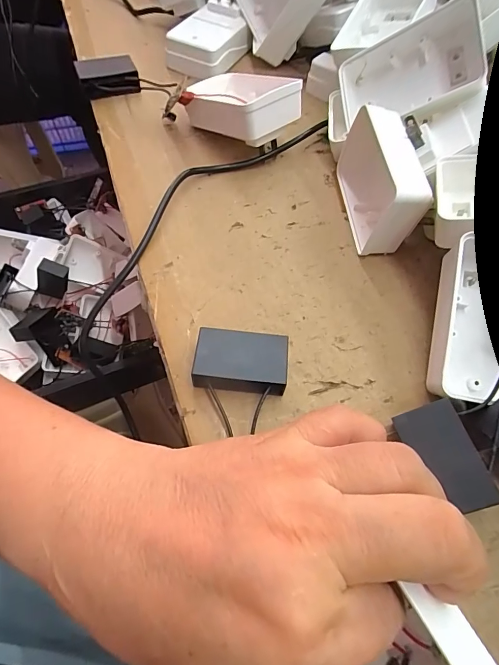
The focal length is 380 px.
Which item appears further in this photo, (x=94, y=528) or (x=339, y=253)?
(x=339, y=253)

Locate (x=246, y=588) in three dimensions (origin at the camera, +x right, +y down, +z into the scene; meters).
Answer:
(-0.001, 0.065, 0.097)

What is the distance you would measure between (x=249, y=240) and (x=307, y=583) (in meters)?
0.211

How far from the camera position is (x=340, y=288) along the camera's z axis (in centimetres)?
24.7

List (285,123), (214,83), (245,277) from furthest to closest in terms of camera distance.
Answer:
1. (214,83)
2. (285,123)
3. (245,277)

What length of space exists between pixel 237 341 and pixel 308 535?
0.378ft

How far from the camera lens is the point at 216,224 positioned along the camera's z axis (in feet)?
0.885

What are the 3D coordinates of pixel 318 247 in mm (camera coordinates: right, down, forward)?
(47, -58, 263)

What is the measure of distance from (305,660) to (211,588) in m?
0.027

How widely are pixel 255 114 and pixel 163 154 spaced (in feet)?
0.283

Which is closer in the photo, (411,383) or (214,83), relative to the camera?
(411,383)

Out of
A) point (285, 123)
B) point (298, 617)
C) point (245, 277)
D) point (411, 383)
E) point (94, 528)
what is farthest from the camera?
point (285, 123)

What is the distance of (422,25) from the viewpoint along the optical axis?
252 mm

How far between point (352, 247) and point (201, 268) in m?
0.105

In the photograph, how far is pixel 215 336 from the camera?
20.5 centimetres

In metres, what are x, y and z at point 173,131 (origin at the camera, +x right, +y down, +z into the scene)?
(-0.064, -0.169, 0.321)

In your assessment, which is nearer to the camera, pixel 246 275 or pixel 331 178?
pixel 246 275

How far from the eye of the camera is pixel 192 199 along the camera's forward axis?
0.936 ft

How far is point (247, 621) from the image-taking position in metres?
0.095

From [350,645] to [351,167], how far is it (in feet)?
0.924

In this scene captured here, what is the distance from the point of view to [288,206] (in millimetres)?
281

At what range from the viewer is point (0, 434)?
5.70 inches

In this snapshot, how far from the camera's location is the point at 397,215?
228 millimetres
